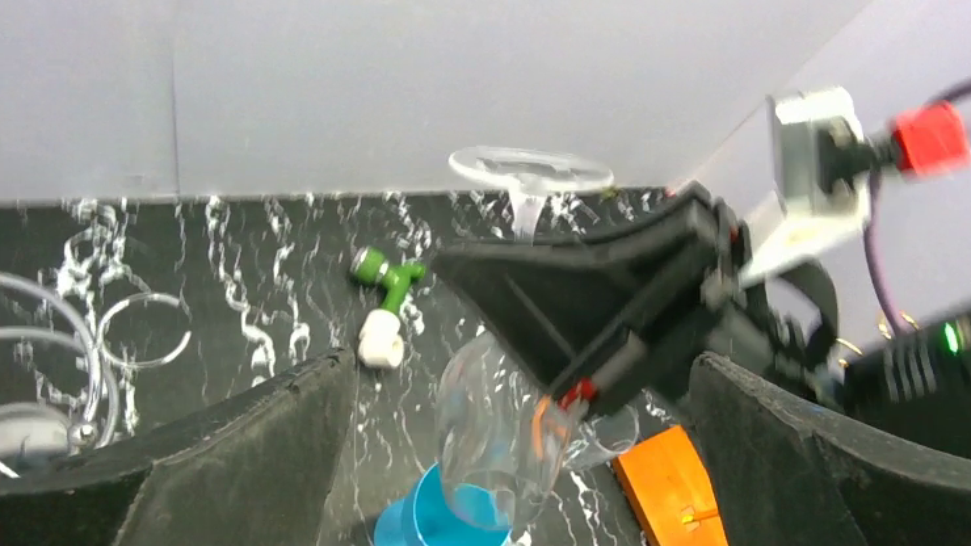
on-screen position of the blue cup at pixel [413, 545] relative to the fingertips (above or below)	below
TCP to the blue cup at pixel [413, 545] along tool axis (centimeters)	4.6
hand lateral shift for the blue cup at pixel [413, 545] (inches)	left: 3.3
